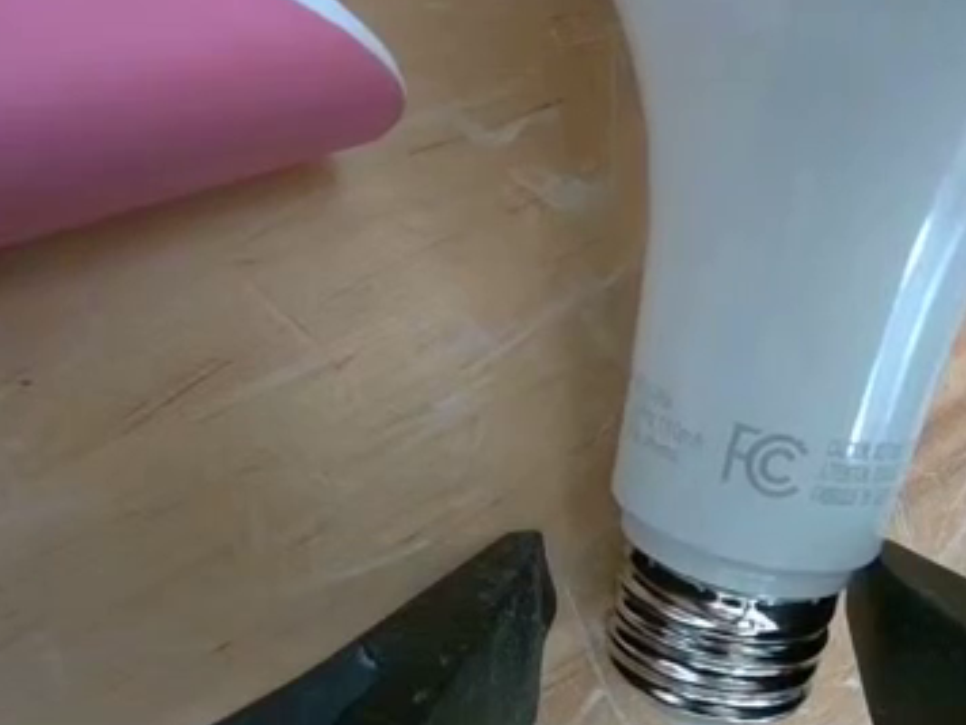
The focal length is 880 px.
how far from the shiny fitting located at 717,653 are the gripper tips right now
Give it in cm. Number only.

1.4

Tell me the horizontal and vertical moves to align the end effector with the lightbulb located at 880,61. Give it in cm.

right: 1.7; up: 5.9

